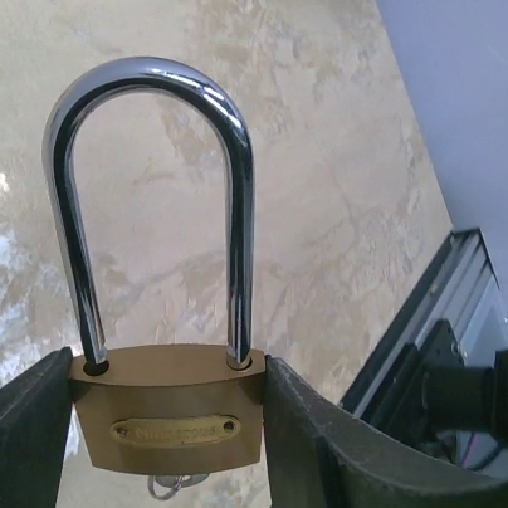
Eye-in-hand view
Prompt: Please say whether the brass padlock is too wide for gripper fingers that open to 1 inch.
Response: yep

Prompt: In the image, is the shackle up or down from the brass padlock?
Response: up

